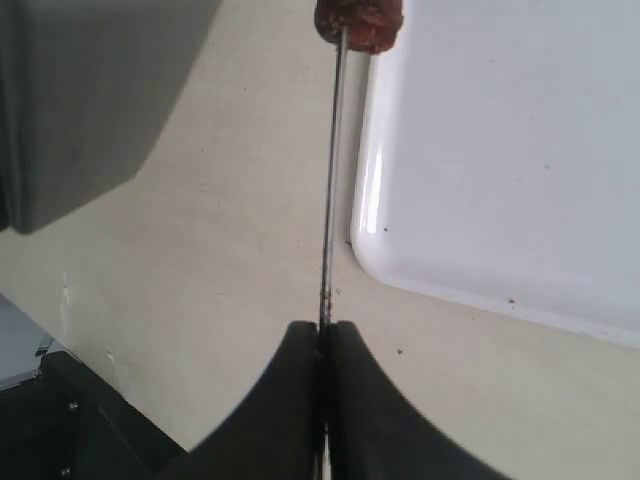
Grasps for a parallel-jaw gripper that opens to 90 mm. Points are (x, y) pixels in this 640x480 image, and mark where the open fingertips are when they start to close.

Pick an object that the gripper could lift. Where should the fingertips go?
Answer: [[337, 246], [342, 126]]

